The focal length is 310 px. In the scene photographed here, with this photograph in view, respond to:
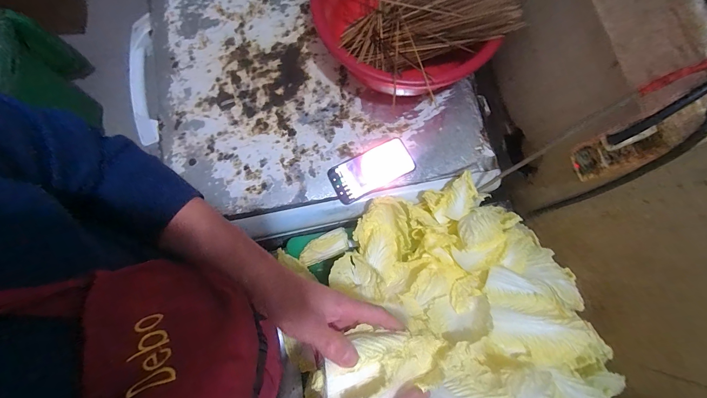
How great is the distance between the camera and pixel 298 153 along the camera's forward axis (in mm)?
631

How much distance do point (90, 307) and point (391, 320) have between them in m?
0.269

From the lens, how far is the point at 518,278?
1.774 ft

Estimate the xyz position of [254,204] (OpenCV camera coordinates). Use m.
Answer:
(-0.189, 0.010, 0.603)

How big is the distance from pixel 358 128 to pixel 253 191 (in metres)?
0.243

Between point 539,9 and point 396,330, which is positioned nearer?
point 396,330

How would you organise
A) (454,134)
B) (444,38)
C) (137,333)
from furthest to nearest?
(454,134), (444,38), (137,333)

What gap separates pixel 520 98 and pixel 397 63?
247 mm

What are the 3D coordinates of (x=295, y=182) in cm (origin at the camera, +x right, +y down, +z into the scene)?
(-11.4, -3.2, 61.7)

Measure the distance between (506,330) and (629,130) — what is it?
1.105 feet

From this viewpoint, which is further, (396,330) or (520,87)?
(520,87)

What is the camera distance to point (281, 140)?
63.7 cm

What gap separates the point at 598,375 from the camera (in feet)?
1.671

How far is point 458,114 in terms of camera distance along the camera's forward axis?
0.653m

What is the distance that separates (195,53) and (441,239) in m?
0.652

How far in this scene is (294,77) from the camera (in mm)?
668

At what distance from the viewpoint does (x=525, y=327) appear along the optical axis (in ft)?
1.643

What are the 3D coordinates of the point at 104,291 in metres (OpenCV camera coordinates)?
(-0.157, 0.058, 0.198)

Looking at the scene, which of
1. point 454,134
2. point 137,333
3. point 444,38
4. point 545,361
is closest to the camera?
point 137,333

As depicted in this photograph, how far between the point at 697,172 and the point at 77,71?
1.915m

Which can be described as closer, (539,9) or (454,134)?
(539,9)

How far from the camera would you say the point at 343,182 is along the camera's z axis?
0.606 metres

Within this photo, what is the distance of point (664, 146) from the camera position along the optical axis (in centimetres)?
33.8
